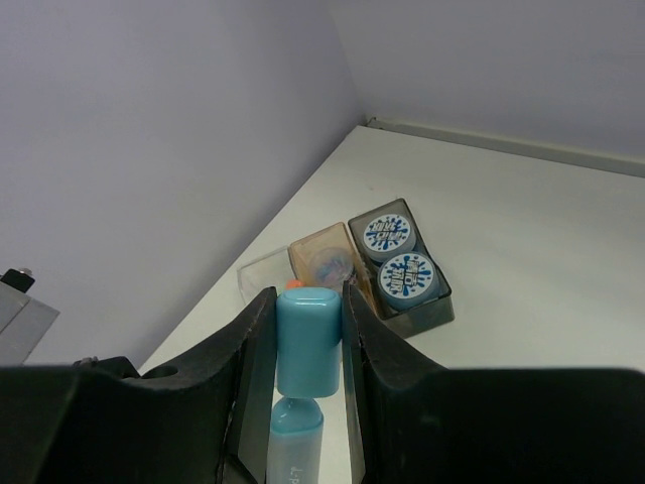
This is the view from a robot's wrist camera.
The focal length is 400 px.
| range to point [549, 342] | 0.406 m |
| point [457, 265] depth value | 0.502 m |
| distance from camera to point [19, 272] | 0.138 m |
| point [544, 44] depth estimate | 0.484 m |
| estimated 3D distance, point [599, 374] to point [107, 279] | 0.606 m |
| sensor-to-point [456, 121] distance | 0.669 m |
